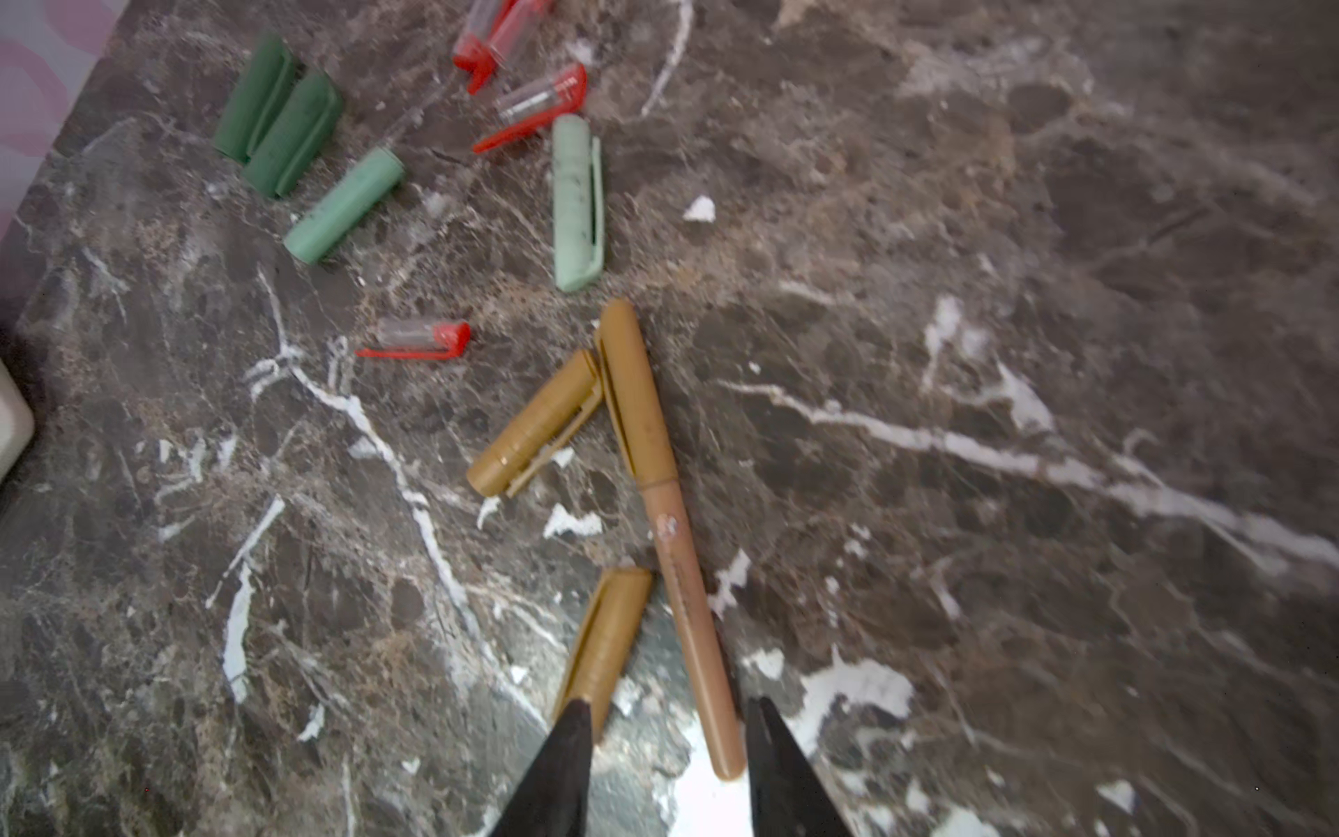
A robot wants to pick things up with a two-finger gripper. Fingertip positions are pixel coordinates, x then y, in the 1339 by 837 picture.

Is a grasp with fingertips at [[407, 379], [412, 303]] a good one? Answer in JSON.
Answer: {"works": true}

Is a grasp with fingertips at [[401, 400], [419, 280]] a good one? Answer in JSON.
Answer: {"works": true}

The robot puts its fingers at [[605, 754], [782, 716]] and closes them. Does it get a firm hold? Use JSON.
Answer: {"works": false, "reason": "off_balance"}

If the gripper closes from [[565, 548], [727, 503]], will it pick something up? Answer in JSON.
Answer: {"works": true}

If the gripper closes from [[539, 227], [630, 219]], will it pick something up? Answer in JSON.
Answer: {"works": true}

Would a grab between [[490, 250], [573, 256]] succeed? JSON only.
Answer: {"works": false, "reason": "finger_hits_object"}

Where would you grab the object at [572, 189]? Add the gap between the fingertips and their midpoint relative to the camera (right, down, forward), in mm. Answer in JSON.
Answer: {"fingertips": [[536, 218], [633, 202]], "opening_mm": 38, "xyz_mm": [-29, -72, 172]}

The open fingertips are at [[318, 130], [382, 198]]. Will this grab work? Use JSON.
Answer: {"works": false, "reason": "blocked"}

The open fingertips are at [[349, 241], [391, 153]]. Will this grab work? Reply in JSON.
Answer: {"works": false, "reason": "finger_hits_object"}

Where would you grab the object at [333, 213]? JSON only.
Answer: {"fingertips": [[323, 178], [386, 255]]}

